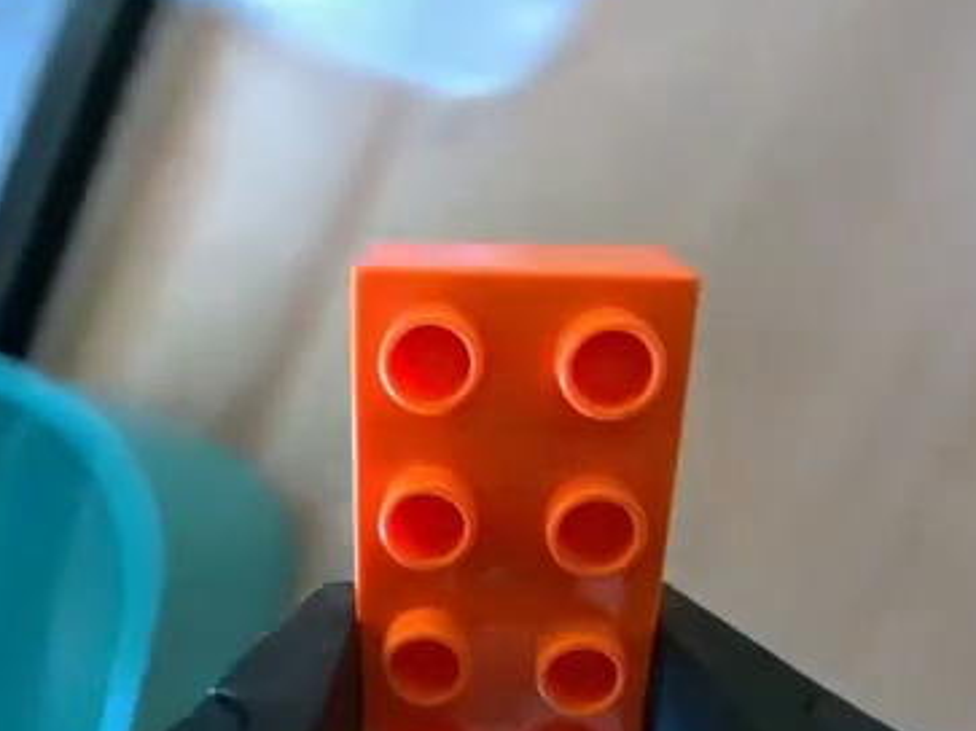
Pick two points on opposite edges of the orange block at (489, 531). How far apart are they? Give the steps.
Real size ≈ 3.1 cm
Opposite edges: (357, 521), (665, 546)
Size in the image = √((665 − 357)² + (546 − 521)²) = 309 px
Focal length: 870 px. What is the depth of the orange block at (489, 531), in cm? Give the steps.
Distance from the camera = focal length × real size / size in the image = 870 × 3.1 / 309 = 8.7 cm
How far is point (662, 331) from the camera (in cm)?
7.8
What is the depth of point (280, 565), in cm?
24.9
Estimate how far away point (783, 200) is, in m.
0.204
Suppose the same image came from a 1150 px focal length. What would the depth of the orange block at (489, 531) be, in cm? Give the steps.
Distance from the camera = focal length × real size / size in the image = 1150 × 3.1 / 309 = 11.5 cm
